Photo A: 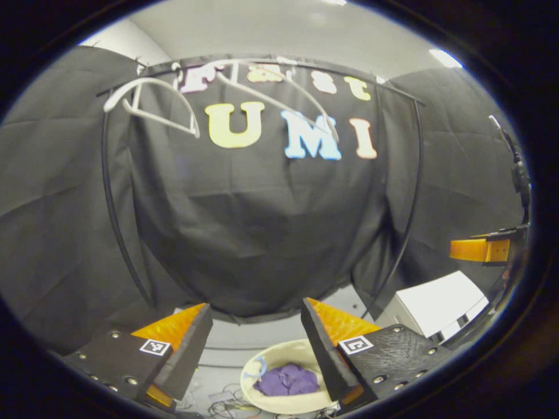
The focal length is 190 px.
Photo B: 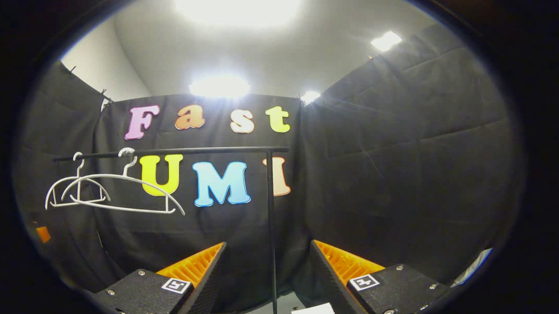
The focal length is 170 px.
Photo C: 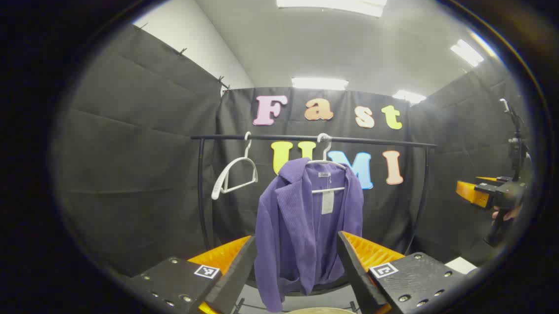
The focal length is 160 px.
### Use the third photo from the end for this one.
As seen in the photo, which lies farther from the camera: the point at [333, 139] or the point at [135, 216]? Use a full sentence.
Of the point at [333, 139] and the point at [135, 216], the one farther from the camera is the point at [333, 139].

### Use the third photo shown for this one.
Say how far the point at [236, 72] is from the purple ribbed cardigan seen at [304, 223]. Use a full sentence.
A string stretched from the point at [236, 72] to the purple ribbed cardigan seen at [304, 223] would measure 2345 mm.

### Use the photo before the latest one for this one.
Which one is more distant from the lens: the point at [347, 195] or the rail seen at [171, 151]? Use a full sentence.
Of the point at [347, 195] and the rail seen at [171, 151], the one with the larger depth is the point at [347, 195].

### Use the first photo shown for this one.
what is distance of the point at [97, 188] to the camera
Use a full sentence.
The point at [97, 188] has a depth from the camera of 537 mm.

